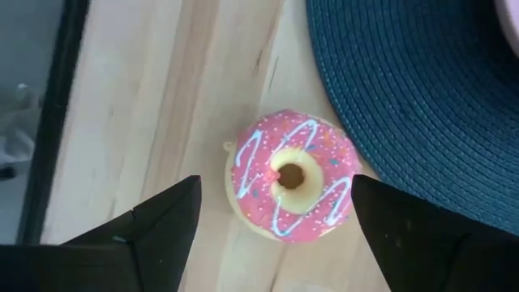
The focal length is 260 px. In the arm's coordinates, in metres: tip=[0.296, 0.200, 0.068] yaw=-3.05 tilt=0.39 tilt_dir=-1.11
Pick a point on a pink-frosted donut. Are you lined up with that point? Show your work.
Pink-frosted donut: pixel (289, 176)
Spot straight below the gripper: (288, 174)
Gap right in the image ≈ 0.001 m
Gap up in the image ≈ -0.001 m
Image right, in the arm's axes = (cos(yaw), sin(yaw)) = (cos(-3.05), sin(-3.05)) = (-0.996, -0.091)
Image up, in the arm's axes = (-sin(yaw), cos(yaw)) = (0.091, -0.996)
Move = gap right · image right + gap up · image up = 0.001 · (-0.996, -0.091) + (-0.001) · (0.091, -0.996) = (-0.001, 0.001) m
Target = tip + move = (0.296, 0.200) + (-0.001, 0.001) = (0.295, 0.201) m
Distance to move = √((-0.001)² + 0.001²) = 0.001 m
Lined up (within 0.02 m)? 0.001 < 0.02, so yes
